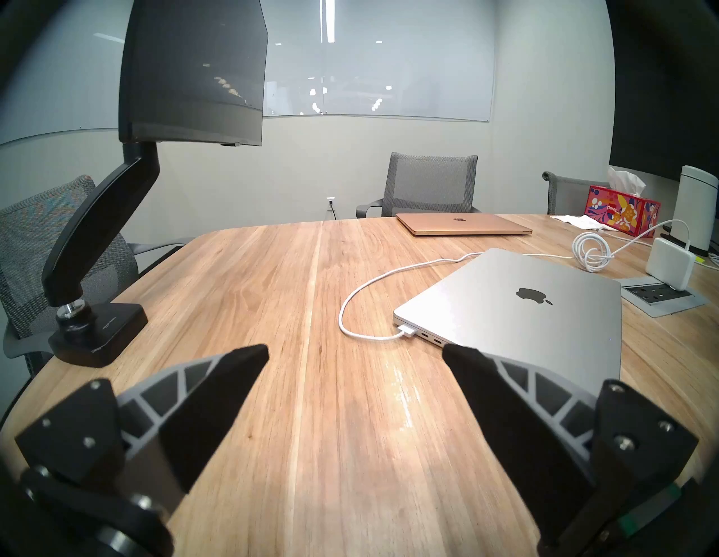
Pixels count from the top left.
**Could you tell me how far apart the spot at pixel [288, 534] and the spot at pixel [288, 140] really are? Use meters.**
Best guess: 2.417 m.

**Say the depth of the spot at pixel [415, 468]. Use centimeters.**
Looks like 16.4 cm.

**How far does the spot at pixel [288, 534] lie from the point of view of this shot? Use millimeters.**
It's 127 mm away.

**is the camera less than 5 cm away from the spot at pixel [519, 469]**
No

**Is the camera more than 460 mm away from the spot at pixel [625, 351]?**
No

